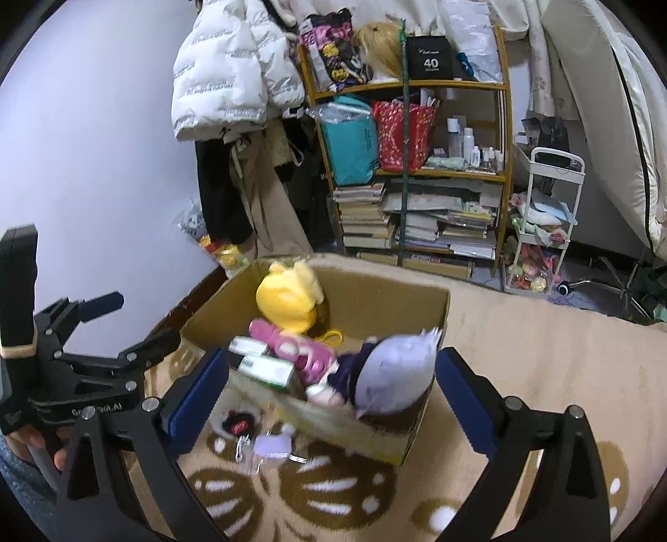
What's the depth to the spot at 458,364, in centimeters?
9.0 cm
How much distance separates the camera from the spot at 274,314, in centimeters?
29.5 cm
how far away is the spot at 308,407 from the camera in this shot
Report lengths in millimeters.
152 mm
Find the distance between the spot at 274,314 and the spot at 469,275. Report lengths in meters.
0.890 m
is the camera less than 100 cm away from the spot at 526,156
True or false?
True
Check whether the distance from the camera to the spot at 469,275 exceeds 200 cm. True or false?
False
